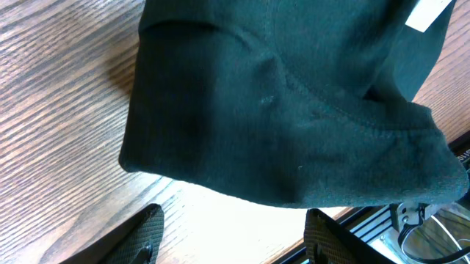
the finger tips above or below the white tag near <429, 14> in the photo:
below
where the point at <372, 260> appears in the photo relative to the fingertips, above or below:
below
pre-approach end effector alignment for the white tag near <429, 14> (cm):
right: 10.9, then up: 7.4
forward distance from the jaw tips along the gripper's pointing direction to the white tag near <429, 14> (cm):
7.7
